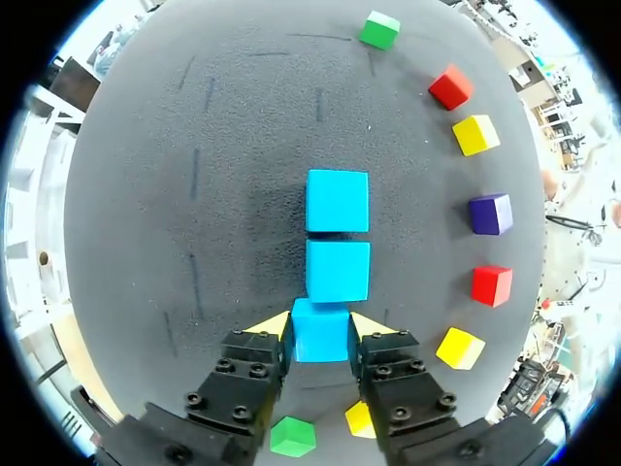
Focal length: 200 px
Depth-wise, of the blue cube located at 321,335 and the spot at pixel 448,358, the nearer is the blue cube located at 321,335.
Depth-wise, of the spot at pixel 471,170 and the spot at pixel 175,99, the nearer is the spot at pixel 175,99.
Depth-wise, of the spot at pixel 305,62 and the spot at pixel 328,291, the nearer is the spot at pixel 328,291.
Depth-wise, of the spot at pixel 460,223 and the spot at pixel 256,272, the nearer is the spot at pixel 256,272.
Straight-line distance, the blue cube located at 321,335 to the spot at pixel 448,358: 12.6 centimeters.
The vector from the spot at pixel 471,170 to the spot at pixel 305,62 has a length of 17.1 centimeters.
